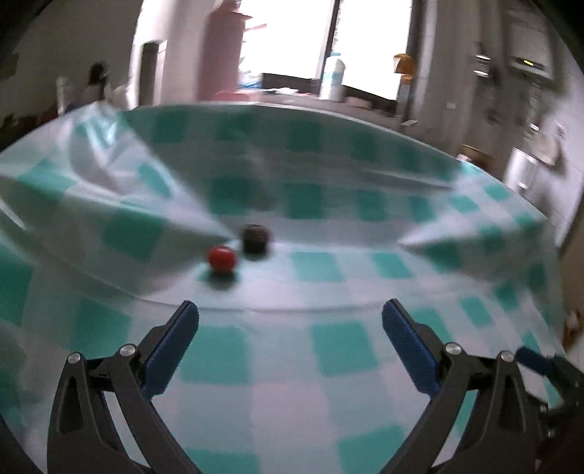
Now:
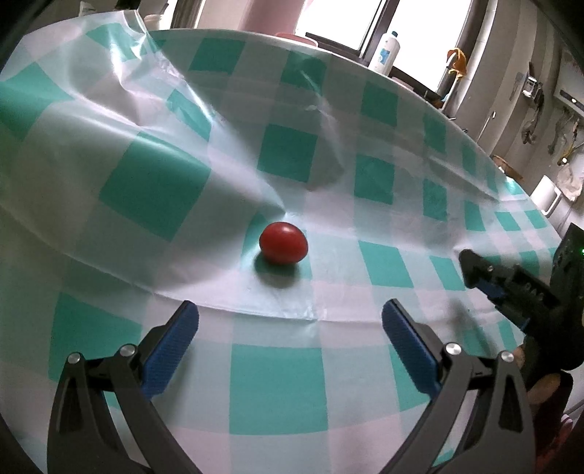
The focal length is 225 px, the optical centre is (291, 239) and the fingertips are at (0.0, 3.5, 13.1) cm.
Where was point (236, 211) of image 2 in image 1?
[190, 242]
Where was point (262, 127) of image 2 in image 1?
[208, 180]
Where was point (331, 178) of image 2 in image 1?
[266, 207]
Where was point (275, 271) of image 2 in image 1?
[218, 279]
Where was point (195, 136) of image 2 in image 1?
[158, 196]
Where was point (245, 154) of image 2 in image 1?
[195, 203]
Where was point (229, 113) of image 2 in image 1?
[183, 174]
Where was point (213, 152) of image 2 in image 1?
[172, 206]
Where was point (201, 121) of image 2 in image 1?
[163, 184]
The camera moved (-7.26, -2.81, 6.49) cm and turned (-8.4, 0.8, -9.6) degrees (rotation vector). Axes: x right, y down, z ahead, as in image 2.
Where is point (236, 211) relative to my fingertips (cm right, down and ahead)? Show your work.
Match in image 1: (190, 242)
Lens distortion: too large to triangulate
Depth by eye ~ 17.4 cm
Right of the camera = (x - centre x) * depth / focal length = (236 - 291) * 17.4 / 225 = -4.3 cm
Down from the camera = (y - centre y) * depth / focal length = (211 - 239) * 17.4 / 225 = -2.2 cm
From the fingertips = (right, down, depth) - fingertips = (-4.3, -2.2, 17.4) - (0.0, 3.5, 13.1) = (-4.3, -5.7, 4.3) cm
Would closing now pinch that exact spot? no
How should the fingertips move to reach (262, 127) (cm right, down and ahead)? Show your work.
Match in image 1: (208, 180)
Lens distortion: too large to triangulate
Depth by eye ~ 22.0 cm
Right of the camera ~ -3.1 cm
Down from the camera ~ -12.0 cm
From the fingertips = (right, down, depth) - fingertips = (-3.1, -12.0, 22.0) - (0.0, 3.5, 13.1) = (-3.1, -15.5, 8.9) cm
Would closing now pinch that exact spot? no
